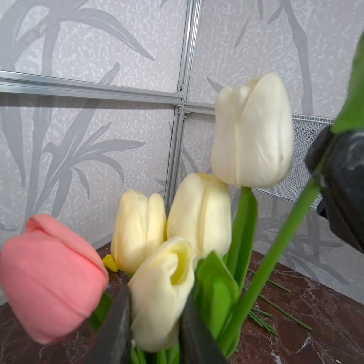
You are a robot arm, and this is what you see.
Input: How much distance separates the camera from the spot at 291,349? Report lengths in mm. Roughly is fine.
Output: 414
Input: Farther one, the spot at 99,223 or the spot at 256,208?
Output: spot at 99,223
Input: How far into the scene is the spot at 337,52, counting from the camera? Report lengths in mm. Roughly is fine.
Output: 524
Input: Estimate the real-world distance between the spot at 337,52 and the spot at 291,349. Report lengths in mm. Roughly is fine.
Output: 604
